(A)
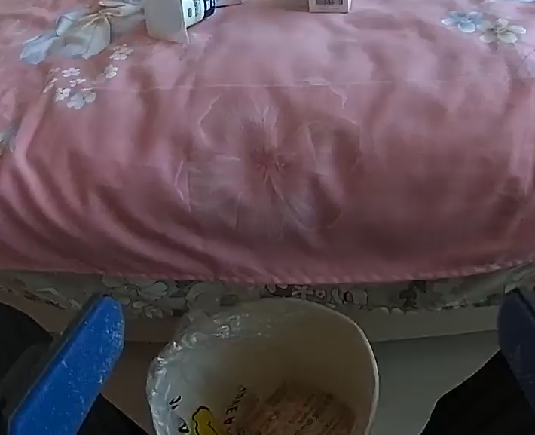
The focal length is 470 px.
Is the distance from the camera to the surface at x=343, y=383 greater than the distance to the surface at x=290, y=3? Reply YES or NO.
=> YES.
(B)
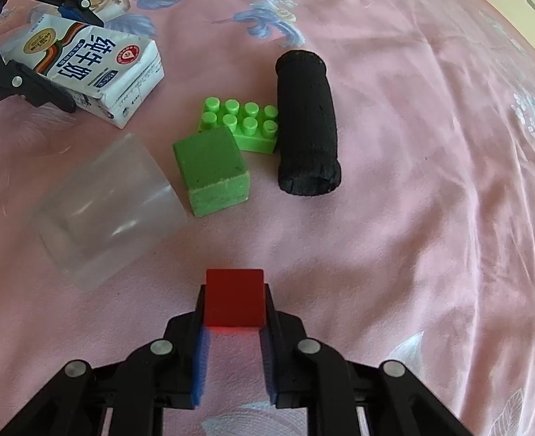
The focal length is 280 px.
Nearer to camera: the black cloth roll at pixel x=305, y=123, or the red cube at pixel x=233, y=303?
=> The red cube.
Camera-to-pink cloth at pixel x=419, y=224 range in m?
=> Approximately 0.158m.
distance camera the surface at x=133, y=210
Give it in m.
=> Approximately 0.096m.
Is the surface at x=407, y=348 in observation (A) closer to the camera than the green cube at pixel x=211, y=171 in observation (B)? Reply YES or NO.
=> NO.
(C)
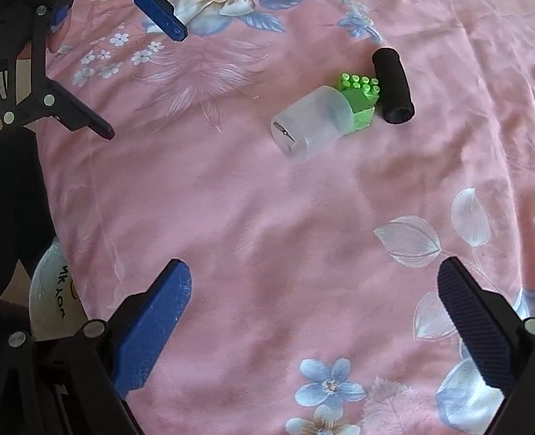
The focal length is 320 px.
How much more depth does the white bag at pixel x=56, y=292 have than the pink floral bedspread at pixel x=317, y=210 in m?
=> Approximately 0.271m.
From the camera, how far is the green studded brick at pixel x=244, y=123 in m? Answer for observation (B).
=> Approximately 0.142m.
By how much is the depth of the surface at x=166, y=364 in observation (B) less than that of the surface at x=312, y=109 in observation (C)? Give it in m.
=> 0.177m.
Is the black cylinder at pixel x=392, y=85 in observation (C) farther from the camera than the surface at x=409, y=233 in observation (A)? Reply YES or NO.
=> NO.
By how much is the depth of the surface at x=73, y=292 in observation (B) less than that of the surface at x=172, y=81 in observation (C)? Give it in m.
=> 0.183m.
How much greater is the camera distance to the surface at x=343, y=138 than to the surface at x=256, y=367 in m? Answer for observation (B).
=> Approximately 0.055m.
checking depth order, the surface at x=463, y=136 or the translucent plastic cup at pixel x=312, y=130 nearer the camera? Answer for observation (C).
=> The translucent plastic cup at pixel x=312, y=130.
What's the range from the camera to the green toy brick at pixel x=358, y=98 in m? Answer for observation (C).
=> Approximately 0.272m.
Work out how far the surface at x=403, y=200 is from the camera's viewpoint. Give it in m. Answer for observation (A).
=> Approximately 0.360m.
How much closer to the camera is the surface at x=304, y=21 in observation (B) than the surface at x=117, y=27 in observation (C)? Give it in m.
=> 0.116m.
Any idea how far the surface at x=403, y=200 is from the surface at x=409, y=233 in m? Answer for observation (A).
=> Approximately 0.035m.
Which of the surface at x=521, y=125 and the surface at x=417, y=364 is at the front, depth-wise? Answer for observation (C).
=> The surface at x=417, y=364.
